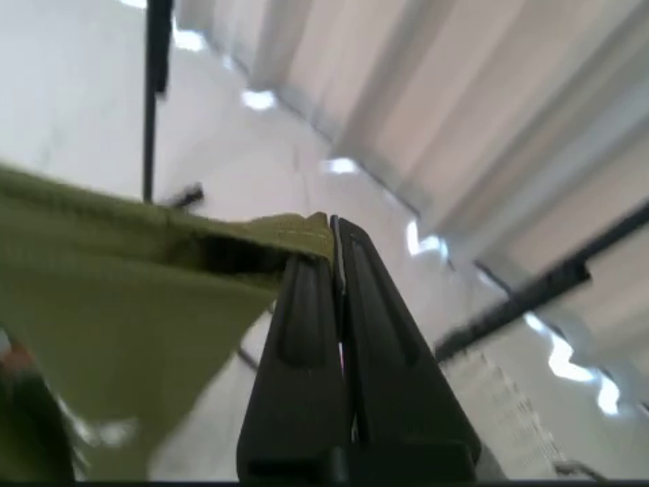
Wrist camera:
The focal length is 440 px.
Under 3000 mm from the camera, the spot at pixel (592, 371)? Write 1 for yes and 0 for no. 1
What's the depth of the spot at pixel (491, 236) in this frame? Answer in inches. The spot at pixel (491, 236) sits about 53.3 in away.
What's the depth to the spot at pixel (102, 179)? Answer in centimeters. That's 123.0 cm.
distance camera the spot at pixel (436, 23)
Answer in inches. It's about 47.4 in away.
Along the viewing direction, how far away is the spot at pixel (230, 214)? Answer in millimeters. About 1316 mm.
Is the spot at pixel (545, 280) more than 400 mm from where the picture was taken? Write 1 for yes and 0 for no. 1
